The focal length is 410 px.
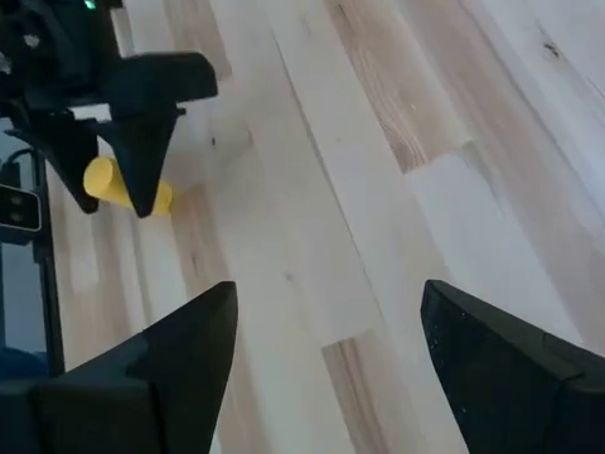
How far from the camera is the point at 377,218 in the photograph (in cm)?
25.5

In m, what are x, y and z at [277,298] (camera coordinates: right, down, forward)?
(-0.017, 0.048, 0.272)

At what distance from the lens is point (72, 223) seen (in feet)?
1.24

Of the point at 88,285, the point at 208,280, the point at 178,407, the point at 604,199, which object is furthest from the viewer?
the point at 88,285

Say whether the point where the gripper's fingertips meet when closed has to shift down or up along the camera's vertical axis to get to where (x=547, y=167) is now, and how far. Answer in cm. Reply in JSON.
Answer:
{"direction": "up", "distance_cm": 5.2}

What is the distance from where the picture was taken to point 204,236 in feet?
1.01

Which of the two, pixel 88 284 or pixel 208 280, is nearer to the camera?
pixel 208 280

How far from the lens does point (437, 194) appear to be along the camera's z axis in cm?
24.3

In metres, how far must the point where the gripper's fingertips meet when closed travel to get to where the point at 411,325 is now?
0.14

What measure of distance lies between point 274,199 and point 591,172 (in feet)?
0.61

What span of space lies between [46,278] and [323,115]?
0.985 feet

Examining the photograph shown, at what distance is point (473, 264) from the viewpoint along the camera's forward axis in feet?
0.74

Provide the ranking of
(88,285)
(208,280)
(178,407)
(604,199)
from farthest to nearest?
(88,285) → (208,280) → (604,199) → (178,407)

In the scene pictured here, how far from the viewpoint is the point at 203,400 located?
0.08 metres

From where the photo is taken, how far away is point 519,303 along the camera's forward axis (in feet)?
0.70

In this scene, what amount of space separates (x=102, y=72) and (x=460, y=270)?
0.774ft

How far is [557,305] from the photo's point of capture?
20.6 centimetres

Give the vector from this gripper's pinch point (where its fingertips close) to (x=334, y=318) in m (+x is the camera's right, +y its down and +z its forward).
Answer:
(0.012, 0.037, 0.143)

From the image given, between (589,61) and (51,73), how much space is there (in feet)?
0.99

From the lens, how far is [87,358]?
33.3 cm

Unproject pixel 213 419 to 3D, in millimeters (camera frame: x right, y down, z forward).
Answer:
(-19, 41, 87)

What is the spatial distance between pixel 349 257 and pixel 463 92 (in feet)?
0.40

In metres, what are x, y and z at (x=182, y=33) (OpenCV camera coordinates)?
(-0.111, -0.178, 0.372)

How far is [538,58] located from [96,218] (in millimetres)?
359

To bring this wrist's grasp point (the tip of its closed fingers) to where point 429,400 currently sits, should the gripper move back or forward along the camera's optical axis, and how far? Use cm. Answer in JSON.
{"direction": "forward", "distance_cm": 11.1}

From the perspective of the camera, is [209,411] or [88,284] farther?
[88,284]

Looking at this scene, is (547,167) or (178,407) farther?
(547,167)
